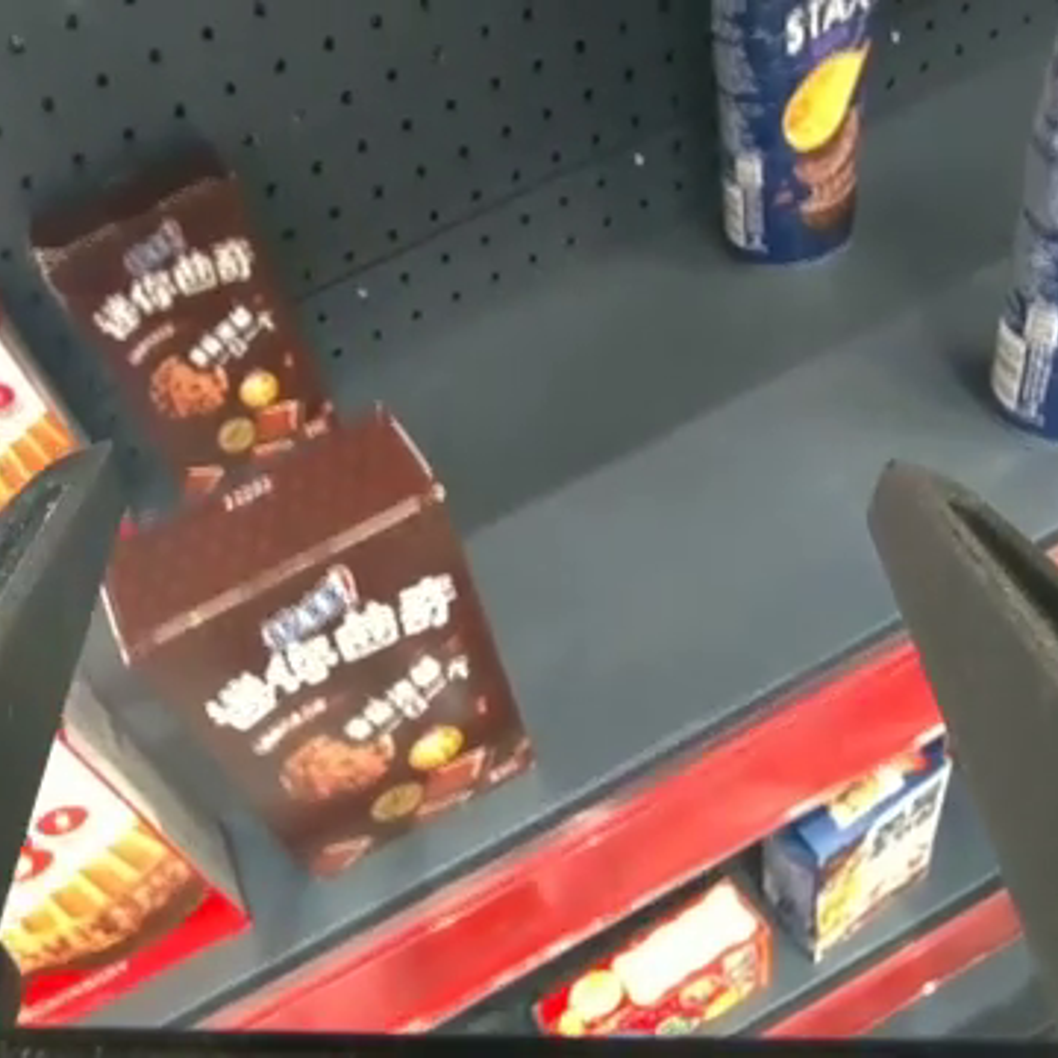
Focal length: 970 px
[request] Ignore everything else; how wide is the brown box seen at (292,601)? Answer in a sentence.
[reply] Edge to edge, the brown box seen at (292,601) spans 8.5 cm.
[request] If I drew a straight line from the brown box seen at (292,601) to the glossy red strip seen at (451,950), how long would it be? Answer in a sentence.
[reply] The segment joining the brown box seen at (292,601) and the glossy red strip seen at (451,950) has a length of 15.8 cm.
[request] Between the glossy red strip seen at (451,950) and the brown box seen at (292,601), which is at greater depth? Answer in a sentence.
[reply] When the glossy red strip seen at (451,950) and the brown box seen at (292,601) are compared by camera distance, the farther is the glossy red strip.
